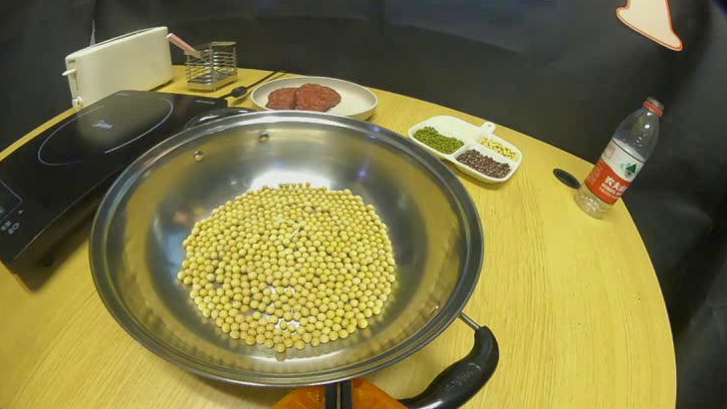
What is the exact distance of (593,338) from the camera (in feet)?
0.766

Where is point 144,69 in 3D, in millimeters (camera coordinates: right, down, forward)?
(-427, -331, 485)

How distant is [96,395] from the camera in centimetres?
12.0

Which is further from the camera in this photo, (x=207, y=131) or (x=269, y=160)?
(x=269, y=160)

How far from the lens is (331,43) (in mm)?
657

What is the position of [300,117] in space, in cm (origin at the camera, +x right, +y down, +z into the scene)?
(-5.9, -9.6, 29.3)

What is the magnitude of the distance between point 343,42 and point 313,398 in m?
0.746

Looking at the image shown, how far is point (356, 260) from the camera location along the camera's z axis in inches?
9.73

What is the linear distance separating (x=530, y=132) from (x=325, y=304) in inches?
25.44

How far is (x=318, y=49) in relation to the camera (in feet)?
2.211

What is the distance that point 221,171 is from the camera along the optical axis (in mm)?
274

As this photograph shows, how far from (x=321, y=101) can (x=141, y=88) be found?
0.384 metres

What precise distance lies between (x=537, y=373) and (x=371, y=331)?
15.1 cm

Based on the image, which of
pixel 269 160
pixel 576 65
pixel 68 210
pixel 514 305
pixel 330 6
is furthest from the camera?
pixel 330 6

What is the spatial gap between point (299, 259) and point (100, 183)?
0.206 metres

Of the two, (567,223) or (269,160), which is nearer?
(269,160)

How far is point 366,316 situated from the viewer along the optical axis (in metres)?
0.211

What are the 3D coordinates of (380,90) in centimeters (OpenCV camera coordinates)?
(4.2, -29.4, 68.7)

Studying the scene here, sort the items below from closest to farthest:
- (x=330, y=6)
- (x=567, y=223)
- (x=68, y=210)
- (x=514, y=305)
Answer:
(x=68, y=210) < (x=514, y=305) < (x=567, y=223) < (x=330, y=6)

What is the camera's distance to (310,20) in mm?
628

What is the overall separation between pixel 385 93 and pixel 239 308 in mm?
611

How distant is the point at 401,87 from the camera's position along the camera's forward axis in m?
0.681

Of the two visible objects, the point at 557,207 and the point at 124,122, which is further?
the point at 557,207
